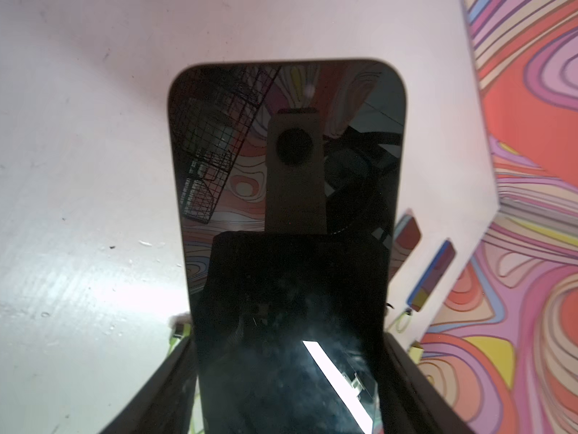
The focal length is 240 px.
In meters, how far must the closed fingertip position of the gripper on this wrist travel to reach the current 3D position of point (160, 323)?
0.142

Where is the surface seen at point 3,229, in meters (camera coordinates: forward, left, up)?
(0.119, 0.147, -0.006)

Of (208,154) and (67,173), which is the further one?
(67,173)

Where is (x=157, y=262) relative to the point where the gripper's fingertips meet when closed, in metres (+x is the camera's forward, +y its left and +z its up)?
(0.076, 0.092, 0.018)

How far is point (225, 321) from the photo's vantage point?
81 millimetres

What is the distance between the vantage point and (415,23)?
9.39 inches

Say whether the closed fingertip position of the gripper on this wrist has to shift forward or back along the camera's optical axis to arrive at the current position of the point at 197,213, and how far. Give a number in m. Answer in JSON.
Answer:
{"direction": "back", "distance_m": 0.022}

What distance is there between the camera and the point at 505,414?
0.567m

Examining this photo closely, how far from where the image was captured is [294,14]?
16.6 cm

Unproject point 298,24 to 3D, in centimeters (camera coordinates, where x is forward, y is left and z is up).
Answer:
(16.9, -0.6, 12.8)

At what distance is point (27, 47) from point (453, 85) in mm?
400

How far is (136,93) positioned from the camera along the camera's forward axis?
0.131 m

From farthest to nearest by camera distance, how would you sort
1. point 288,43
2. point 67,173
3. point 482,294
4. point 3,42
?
point 482,294 > point 288,43 > point 67,173 > point 3,42

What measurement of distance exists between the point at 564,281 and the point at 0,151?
2.984 ft

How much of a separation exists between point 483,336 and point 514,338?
0.056m

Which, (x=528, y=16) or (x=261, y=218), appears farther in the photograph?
(x=528, y=16)

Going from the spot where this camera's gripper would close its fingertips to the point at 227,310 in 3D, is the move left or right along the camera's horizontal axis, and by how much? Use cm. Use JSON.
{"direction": "left", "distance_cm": 1.7}

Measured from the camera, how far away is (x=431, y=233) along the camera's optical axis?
1.471 ft

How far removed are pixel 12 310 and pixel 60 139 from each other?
0.321 ft

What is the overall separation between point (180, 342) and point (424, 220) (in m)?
0.419

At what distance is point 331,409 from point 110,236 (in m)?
0.151

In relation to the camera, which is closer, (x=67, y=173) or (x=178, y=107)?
(x=178, y=107)

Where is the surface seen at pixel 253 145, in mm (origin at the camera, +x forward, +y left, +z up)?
(70, 11, 19)

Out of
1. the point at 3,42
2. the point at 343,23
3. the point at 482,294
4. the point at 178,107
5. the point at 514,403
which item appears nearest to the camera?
the point at 178,107

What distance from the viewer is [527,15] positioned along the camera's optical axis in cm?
28.5

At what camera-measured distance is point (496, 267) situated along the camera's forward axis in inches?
26.01

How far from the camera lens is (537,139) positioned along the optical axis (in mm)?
438
